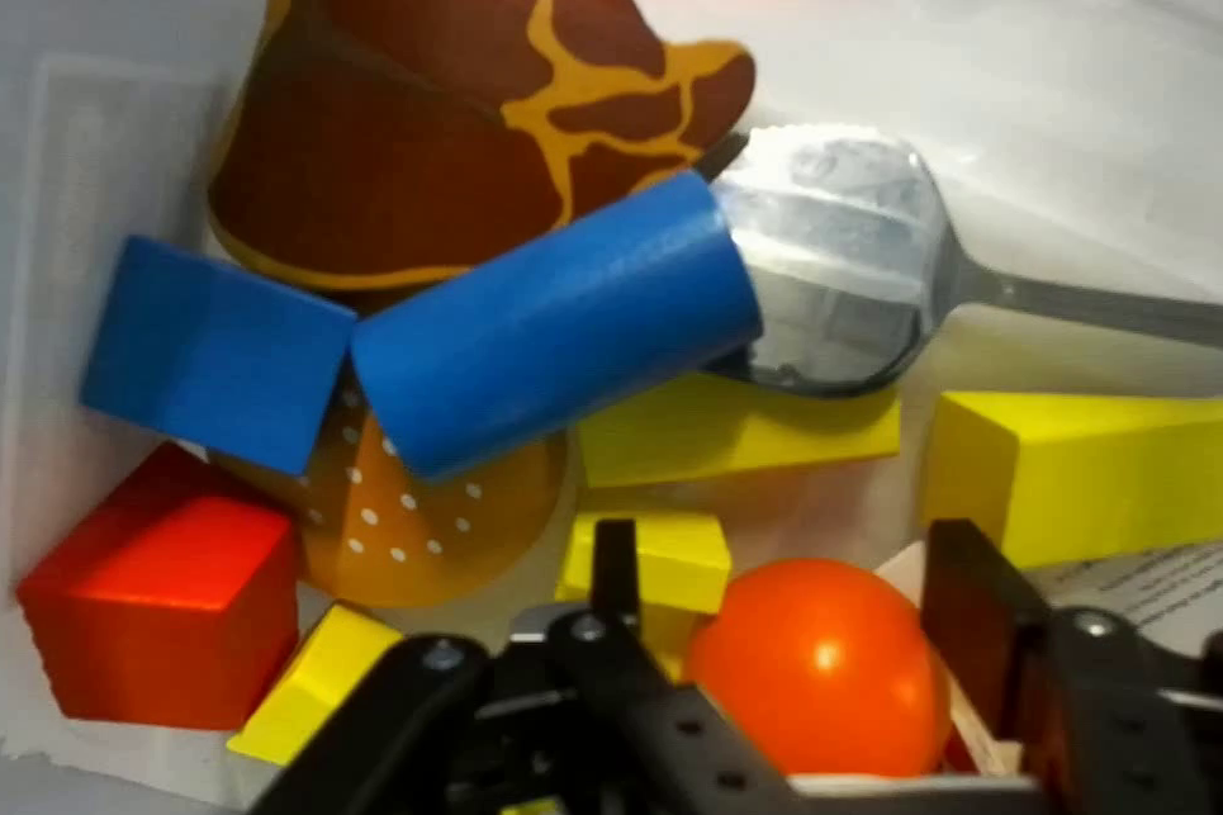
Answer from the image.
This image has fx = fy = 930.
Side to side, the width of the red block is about 52mm.
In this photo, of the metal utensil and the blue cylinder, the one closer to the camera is the blue cylinder.
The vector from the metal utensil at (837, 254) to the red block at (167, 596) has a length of 124mm.
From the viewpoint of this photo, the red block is 150mm away.
